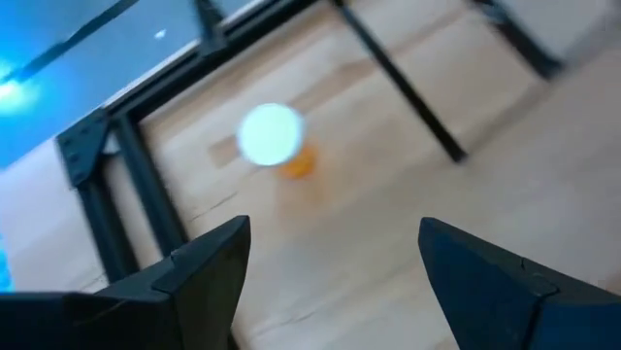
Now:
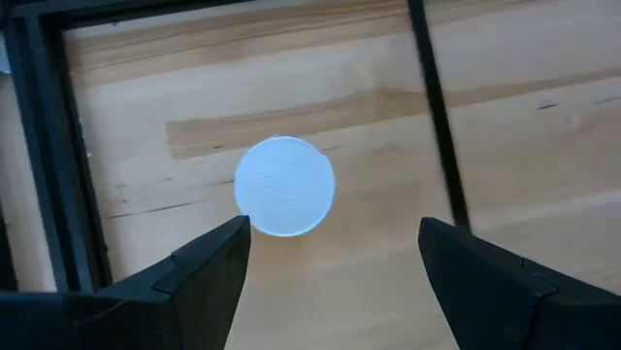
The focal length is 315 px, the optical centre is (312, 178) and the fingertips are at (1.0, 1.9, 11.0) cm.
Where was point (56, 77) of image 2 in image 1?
[142, 147]
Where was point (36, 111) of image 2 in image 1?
[135, 169]
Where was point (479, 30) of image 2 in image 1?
out of view
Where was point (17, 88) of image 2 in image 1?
[124, 160]
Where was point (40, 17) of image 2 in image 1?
[127, 114]
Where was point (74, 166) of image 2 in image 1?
[162, 197]
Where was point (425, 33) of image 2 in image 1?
[355, 20]
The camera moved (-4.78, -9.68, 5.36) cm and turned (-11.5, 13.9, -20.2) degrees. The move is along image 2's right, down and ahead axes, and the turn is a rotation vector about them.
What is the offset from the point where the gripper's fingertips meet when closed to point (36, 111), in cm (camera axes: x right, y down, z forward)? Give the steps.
Match in image 1: (135, 169)
Lens distortion: small
Corrected for the turn = (135, 169) rotated by (11.5, -13.9, 20.2) degrees = (35, 4)
Parallax in y = 4 - 111 = -107 px
Pixels from centre = 4 - 178 = -174 px
Depth = (focal length · move down - pixels from centre · move ahead) / parallax = (315 · (-9.68) - (-174) · 5.36) / (-107) = (-3049.2 - (-932.64)) / (-107) = -2116.56 / (-107) = 19.8 cm
Right of the camera ≈ -17.6 cm
Down from the camera ≈ -4.2 cm
Offset = (right, down, depth) - fingertips = (-17.6, -4.2, 19.8) - (1.0, 1.9, 11.0) = (-18.6, -6.1, 8.8) cm
Would the fingertips close on that exact spot? no
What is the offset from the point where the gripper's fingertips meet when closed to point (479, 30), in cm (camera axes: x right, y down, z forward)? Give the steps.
Match in image 1: out of view, so can't triangulate
Estimated depth ≈ 23.0 cm
Right of the camera ≈ 12.4 cm
Down from the camera ≈ -10.9 cm
Offset = (right, down, depth) - fingertips = (12.4, -10.9, 23.0) - (1.0, 1.9, 11.0) = (11.4, -12.8, 12.0) cm
Would the fingertips close on that exact spot? no
